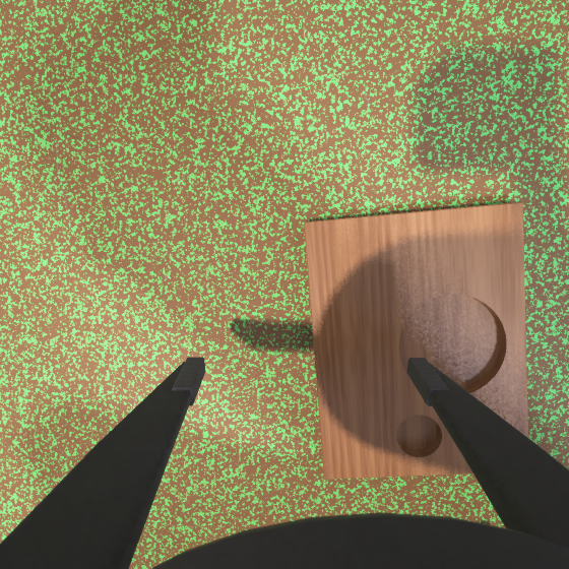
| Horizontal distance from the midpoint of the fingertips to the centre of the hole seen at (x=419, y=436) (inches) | 2.6 |
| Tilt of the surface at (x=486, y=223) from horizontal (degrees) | 0 |
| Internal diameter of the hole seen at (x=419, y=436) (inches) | 0.8 |
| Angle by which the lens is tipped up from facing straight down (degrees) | 7 |
